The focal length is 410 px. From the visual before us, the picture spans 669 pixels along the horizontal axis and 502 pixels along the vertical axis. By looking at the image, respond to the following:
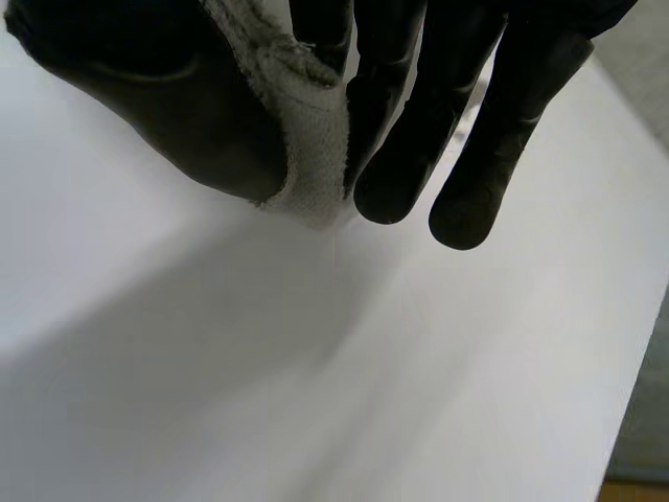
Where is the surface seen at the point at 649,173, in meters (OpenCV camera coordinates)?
(0.410, -0.096, 0.525)

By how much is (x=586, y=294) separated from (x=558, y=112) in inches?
8.67

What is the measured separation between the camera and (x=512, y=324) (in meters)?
0.30

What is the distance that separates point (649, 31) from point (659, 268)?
32.5 cm

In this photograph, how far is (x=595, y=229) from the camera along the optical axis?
1.315ft

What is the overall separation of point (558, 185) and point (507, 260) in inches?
5.23

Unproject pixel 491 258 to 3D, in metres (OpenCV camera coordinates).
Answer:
(0.122, 0.009, 0.312)

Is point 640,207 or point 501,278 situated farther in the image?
point 640,207

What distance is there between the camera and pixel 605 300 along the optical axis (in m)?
0.37

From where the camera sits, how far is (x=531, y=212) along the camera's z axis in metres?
0.36

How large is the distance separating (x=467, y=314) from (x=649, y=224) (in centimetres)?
33.7

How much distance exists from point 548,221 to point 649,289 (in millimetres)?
157

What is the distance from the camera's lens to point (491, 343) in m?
0.29

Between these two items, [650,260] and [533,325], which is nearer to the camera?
[533,325]

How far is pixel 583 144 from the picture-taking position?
1.505 feet

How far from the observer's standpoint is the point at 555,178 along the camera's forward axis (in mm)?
398

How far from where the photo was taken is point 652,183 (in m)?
0.52

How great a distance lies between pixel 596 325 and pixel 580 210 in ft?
0.38

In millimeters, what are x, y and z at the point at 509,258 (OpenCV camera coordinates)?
(140, 9, 322)

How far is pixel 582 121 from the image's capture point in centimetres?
48.2
